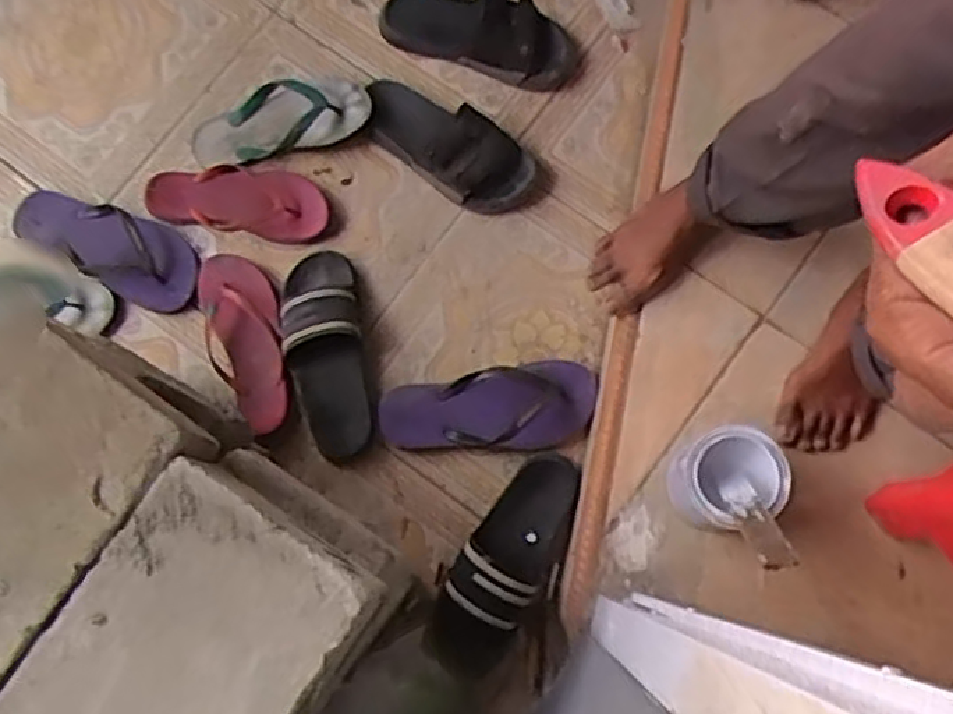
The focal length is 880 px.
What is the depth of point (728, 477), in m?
0.91
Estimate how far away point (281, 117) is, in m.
1.17
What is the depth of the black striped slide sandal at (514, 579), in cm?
103.5
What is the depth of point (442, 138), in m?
1.14
